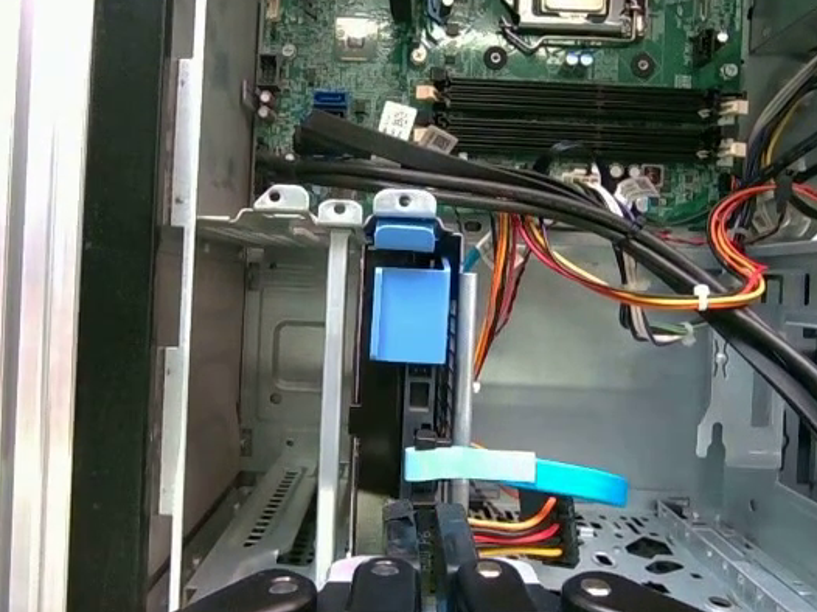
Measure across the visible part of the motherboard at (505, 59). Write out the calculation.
Physical size ≈ 24.4 cm
Endpoints: (260, 57), (740, 62)
Size in pixels = √((740 − 260)² + (62 − 57)²) = 480 px
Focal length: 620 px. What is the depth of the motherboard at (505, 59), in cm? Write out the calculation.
Distance from the camera = focal length × physical size ÷ size in pixels = 620 × 24.4 ÷ 480 = 31.5 cm
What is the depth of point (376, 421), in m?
0.17
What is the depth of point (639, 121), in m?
0.30
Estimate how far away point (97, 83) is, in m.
0.15
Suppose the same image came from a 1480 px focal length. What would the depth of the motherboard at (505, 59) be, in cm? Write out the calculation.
Distance from the camera = focal length × physical size ÷ size in pixels = 1480 × 24.4 ÷ 480 = 75.2 cm
